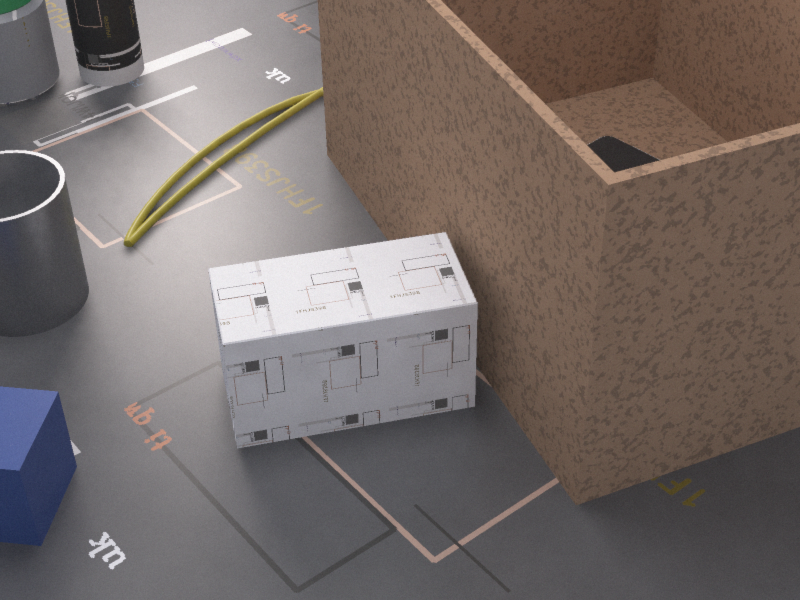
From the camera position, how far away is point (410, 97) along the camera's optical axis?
0.82 metres

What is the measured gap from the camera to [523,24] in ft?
3.35

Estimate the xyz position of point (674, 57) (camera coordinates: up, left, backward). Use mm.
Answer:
(198, -224, -1067)

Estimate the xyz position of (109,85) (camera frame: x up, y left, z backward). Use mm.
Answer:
(184, 249, -1117)

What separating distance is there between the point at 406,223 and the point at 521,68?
224 millimetres

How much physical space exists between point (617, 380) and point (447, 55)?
0.21 meters

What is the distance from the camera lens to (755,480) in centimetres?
75.5

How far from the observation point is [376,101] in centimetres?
88.2

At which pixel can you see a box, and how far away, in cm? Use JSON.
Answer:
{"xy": [345, 338], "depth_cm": 74.7}

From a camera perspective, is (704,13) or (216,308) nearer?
(216,308)

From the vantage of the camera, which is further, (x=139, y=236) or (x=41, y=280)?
(x=139, y=236)

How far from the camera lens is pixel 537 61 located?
3.438ft

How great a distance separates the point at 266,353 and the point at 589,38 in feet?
1.50

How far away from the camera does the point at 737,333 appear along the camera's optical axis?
27.90 inches

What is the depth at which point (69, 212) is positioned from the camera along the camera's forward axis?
2.793ft

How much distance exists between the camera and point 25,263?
0.83 metres

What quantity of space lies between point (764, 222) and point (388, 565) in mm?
270

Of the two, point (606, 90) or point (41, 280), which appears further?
point (606, 90)
